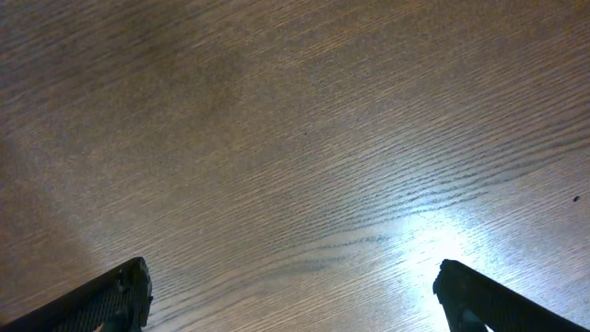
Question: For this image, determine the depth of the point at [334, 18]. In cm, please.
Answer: The point at [334, 18] is at a depth of 18.2 centimetres.

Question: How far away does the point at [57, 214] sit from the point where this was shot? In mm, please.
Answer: From the viewpoint of this photo, the point at [57, 214] is 194 millimetres away.

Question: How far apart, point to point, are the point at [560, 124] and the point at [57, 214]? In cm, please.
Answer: The straight-line distance between the point at [560, 124] and the point at [57, 214] is 34.4 centimetres.

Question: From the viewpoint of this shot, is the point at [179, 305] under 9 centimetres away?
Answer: No

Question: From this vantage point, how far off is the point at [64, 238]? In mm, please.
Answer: The point at [64, 238] appears at a camera distance of 198 millimetres.

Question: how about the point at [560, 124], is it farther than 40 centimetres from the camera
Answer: No

